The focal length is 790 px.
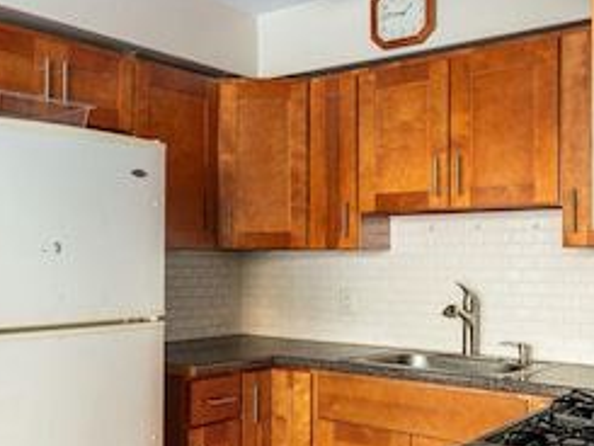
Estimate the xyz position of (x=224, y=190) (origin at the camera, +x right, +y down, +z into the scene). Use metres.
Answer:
(-0.33, -0.14, 3.49)

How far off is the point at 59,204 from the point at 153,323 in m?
0.52

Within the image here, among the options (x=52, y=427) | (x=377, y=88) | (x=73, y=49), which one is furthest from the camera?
(x=377, y=88)

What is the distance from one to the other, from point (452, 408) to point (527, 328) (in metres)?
0.67

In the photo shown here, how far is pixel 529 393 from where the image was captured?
2749 millimetres

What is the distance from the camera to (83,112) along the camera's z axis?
2.53 metres

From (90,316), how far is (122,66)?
120 cm

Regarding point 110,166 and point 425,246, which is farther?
point 425,246

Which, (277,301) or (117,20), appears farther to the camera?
(277,301)

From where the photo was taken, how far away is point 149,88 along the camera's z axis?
313 centimetres

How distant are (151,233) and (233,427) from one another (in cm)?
102

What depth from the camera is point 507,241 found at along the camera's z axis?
343cm

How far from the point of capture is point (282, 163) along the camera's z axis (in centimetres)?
350

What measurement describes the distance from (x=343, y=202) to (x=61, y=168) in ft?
5.21

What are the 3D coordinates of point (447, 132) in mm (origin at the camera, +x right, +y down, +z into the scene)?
(541, -345, 3229)

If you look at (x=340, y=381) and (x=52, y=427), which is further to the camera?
(x=340, y=381)

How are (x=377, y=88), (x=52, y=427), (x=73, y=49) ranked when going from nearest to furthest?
1. (x=52, y=427)
2. (x=73, y=49)
3. (x=377, y=88)

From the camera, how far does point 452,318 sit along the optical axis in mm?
3499

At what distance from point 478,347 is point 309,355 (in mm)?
688

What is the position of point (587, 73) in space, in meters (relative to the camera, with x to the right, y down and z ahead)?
(0.96, -0.51, 3.02)

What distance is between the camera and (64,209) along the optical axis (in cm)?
210

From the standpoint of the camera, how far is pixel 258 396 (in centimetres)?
317

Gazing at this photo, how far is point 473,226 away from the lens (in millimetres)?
3492
